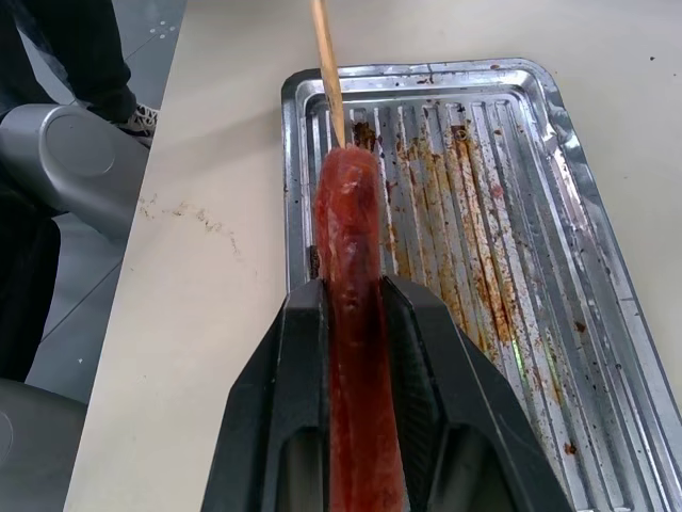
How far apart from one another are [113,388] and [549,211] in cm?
20.7

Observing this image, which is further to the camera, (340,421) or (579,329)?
(579,329)

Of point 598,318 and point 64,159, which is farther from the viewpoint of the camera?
point 64,159

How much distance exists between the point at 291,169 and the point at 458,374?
0.487ft

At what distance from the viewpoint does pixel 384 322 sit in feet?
0.307

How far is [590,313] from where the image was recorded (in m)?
0.181

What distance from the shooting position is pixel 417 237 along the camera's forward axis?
196mm

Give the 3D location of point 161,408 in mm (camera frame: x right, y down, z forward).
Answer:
(-67, 59, 160)

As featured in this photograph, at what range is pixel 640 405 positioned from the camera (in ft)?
0.543

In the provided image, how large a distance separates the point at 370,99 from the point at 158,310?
0.147 meters

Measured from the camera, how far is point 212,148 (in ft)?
0.684

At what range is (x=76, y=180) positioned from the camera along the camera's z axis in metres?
0.341

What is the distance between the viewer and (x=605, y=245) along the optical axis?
0.623 feet

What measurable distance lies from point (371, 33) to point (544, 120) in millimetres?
109

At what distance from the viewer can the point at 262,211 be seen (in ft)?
0.644

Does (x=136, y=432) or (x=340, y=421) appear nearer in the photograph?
(x=340, y=421)

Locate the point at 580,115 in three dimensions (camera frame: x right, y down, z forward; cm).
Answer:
(13.2, -7.5, 22.4)
